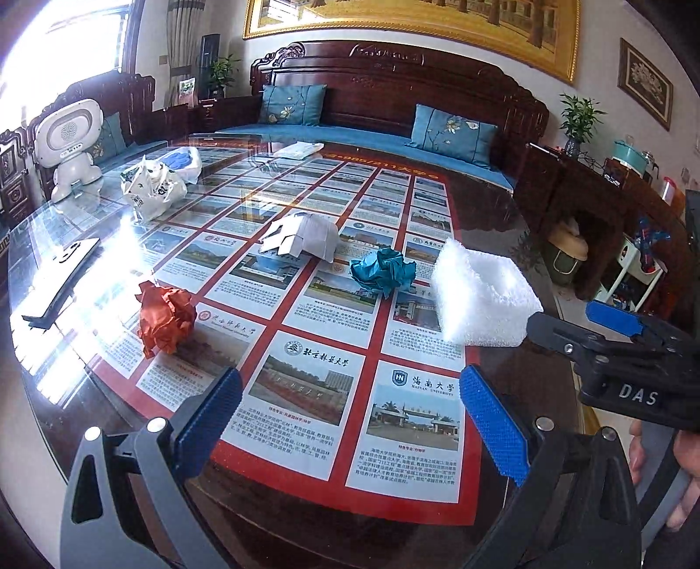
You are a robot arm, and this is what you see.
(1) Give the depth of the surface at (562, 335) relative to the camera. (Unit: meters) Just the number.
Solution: 0.109
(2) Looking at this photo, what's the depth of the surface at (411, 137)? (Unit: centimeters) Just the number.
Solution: 134.5
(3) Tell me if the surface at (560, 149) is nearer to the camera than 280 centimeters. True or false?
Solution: True.
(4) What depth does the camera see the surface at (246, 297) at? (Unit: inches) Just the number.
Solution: 8.9
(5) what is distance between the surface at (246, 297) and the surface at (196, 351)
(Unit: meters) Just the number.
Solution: 0.068
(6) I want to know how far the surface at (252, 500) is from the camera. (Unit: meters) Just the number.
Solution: 0.110
